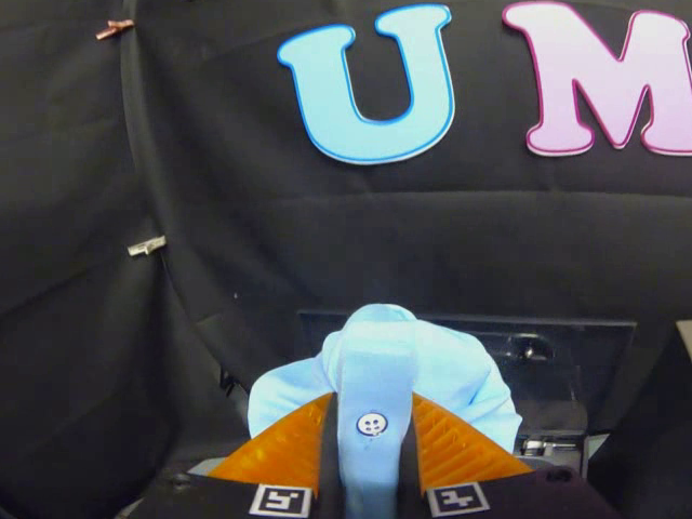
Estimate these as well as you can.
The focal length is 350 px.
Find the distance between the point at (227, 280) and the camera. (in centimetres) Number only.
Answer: 89.5
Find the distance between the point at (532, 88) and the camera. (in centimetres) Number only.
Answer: 43.0
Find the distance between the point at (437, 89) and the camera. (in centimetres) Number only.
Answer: 49.3
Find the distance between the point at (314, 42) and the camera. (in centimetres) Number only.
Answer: 52.6
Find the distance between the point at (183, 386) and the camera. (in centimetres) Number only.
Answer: 97.3
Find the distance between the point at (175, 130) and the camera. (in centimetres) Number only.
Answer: 74.0
